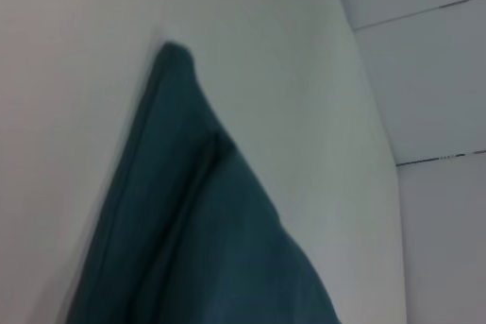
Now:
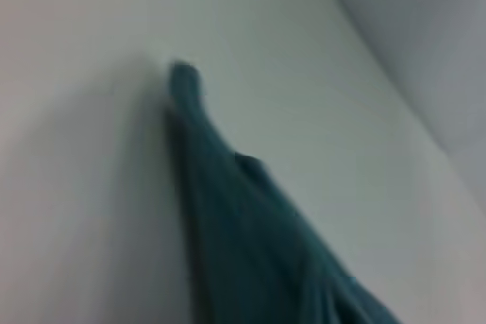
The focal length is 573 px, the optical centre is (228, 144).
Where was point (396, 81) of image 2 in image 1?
out of view
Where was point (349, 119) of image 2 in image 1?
out of view
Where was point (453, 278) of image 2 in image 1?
[311, 145]
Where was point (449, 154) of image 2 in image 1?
[352, 29]
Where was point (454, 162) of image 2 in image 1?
[353, 39]
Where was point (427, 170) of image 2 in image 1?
[323, 38]
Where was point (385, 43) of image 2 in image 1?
out of view
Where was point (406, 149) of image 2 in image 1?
[308, 10]
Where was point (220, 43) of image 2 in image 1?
out of view
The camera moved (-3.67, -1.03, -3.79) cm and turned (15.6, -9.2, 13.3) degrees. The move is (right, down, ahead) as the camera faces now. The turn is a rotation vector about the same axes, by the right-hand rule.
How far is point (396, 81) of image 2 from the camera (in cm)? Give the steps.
In image 1: out of view, so can't triangulate
Depth ≈ 96.9 cm
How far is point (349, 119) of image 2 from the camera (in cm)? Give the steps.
In image 1: out of view, so can't triangulate
Depth ≈ 60.9 cm
